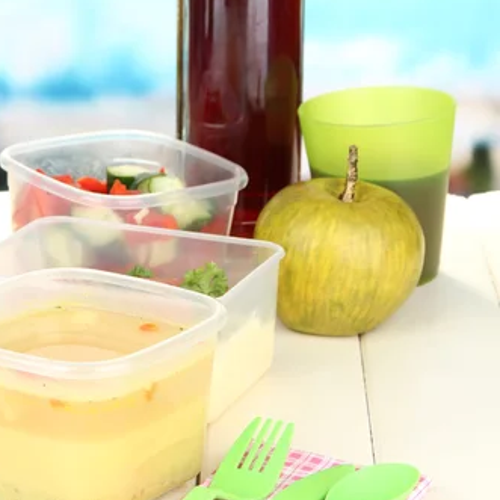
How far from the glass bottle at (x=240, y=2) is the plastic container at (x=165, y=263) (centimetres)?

The distance is about 17.9 cm.

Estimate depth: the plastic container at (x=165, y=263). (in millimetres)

The camera is 1156 mm from the plastic container at (x=165, y=263).

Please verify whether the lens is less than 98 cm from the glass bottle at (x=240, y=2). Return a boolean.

False

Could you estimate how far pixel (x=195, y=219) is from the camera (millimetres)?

Approximately 1204 mm.

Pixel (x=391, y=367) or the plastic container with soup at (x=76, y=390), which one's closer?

That's the plastic container with soup at (x=76, y=390).

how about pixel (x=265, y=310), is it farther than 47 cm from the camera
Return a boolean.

True

